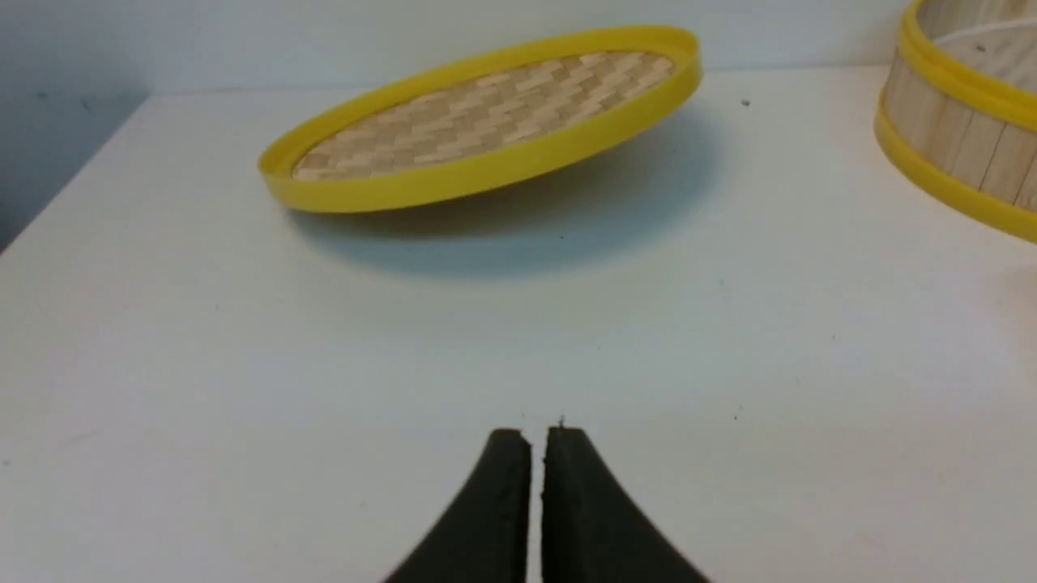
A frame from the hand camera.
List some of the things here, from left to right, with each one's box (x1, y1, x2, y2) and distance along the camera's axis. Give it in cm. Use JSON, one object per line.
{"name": "yellow woven bamboo tray", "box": [258, 27, 702, 213], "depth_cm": 48.5}
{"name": "yellow woven bamboo tray", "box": [876, 0, 1037, 242], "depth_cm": 38.8}

